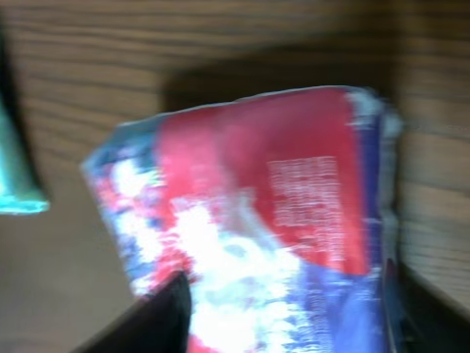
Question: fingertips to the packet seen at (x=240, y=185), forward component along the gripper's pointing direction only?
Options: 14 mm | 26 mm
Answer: 26 mm

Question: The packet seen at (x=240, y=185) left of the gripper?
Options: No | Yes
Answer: Yes

